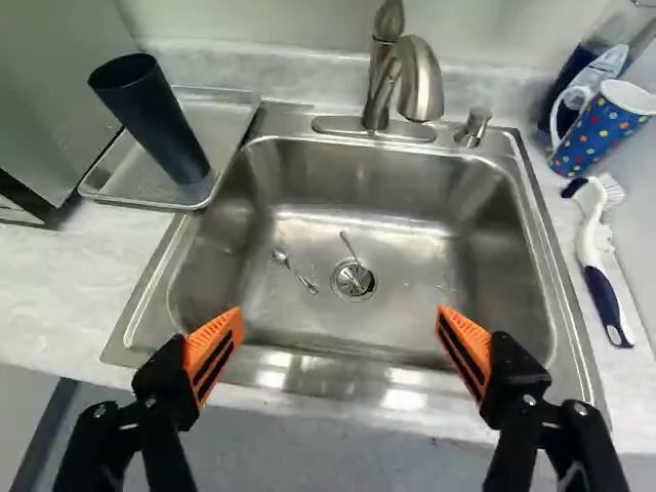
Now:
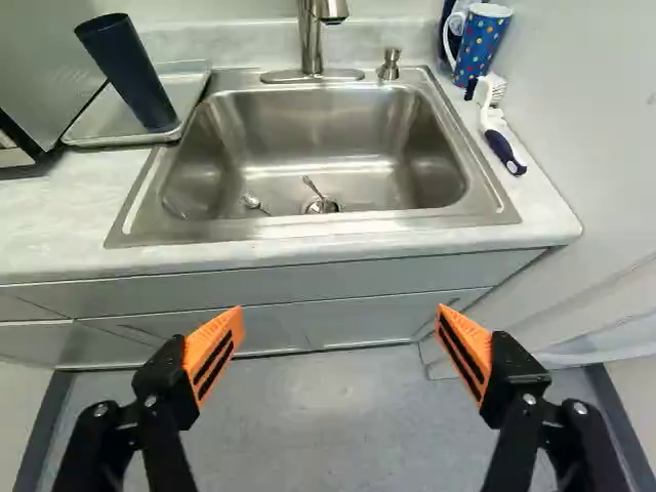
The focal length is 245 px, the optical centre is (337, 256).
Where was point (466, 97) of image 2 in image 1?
[565, 194]
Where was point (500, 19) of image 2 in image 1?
[641, 117]
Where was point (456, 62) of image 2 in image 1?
[561, 142]
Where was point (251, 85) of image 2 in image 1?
[300, 132]
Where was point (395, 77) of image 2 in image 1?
[474, 144]
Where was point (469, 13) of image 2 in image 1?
[600, 96]
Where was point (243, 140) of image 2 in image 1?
[280, 187]
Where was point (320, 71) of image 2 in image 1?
[384, 126]
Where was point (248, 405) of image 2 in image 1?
[245, 432]
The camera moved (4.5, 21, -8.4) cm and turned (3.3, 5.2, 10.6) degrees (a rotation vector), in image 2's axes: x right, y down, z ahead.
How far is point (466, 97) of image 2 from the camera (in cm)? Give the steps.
Same point in image 1: (565, 194)
Lens distortion: small
With the camera's turn undone = (565, 194) rotated by (-3.3, -5.2, -10.6) degrees = (511, 177)
Parallax in y = 177 − 97 = 80 px
Pixels from centre = 177 − 256 = -79 px
Depth = (focal length × move down − pixels from centre × move ahead) / parallax = (245 × 21 − (-79) × (-8.4)) / 80 = (5145 − 663.6) / 80 = 4481.4 / 80 = 56.0 cm
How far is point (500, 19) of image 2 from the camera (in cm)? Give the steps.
Same point in image 1: (641, 117)
Lens distortion: too large to triangulate
Depth by eye ≈ 46.5 cm
